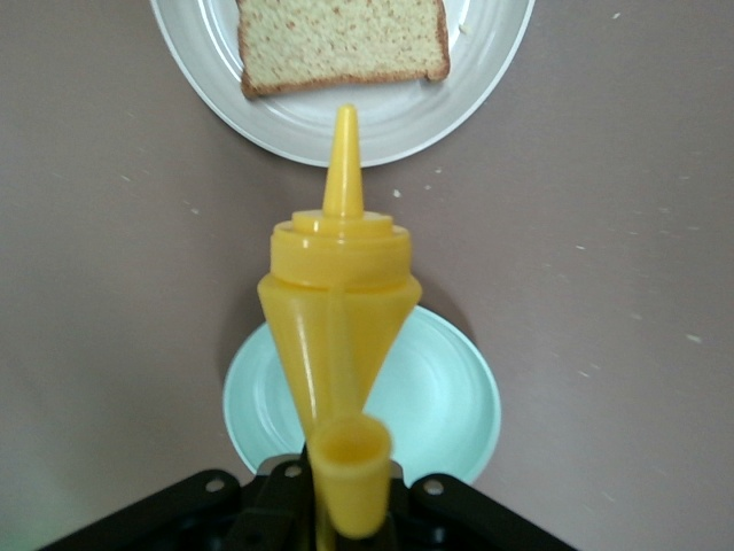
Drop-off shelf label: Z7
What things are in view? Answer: Yellow squeeze bottle, bread slice, white plate, mint green plate, black gripper
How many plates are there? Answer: Two
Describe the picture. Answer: A black gripper holds a yellow squeeze bottle above a mint green plate, with a slice of bread on a white plate beyond it.
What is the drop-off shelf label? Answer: Z7
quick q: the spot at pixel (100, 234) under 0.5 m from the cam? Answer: Yep
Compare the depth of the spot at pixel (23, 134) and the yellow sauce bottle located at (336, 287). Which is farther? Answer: spot at pixel (23, 134)
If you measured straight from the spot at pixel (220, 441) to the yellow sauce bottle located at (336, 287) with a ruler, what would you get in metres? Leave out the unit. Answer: 0.301
